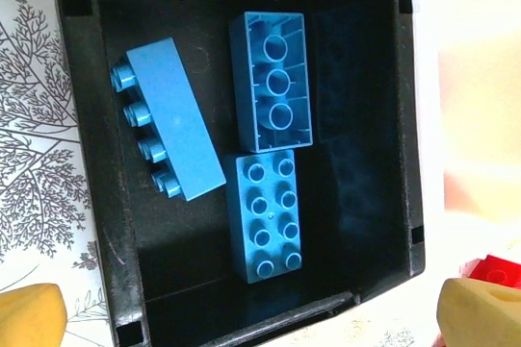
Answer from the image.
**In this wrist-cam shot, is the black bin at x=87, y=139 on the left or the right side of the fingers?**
Left.

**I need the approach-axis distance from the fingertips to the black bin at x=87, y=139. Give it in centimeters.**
Around 1.9 centimeters forward.

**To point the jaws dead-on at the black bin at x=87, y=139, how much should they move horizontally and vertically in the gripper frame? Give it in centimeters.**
Move 4.2 centimeters left and 3.5 centimeters up.

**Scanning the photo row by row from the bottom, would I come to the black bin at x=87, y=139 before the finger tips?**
No.

